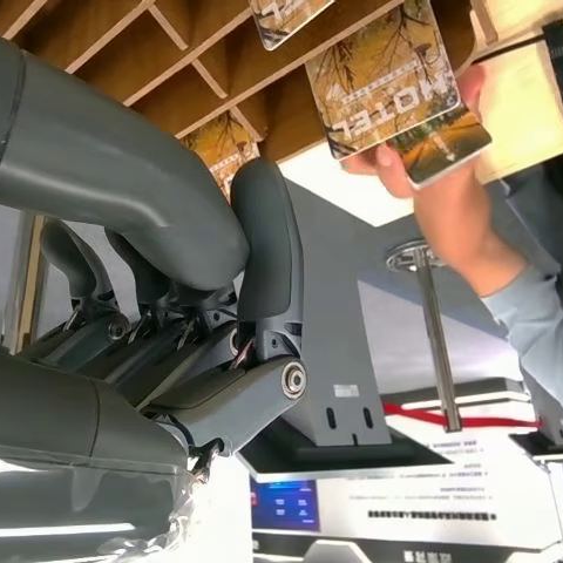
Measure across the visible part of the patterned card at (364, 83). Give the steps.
True size ≈ 5.1 cm
Opposite edges: (318, 105), (444, 47)
Size in the image = √((444 - 318)² + (105 - 47)²) = 139 px
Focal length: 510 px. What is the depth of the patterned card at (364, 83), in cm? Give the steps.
Distance = focal length × true size / size in the image = 510 × 5.1 / 139 = 18.7 cm
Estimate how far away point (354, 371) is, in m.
1.139
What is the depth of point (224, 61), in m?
0.218
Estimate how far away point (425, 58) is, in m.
0.184
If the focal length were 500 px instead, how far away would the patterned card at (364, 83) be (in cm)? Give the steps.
Distance = focal length × true size / size in the image = 500 × 5.1 / 139 = 18.3 cm
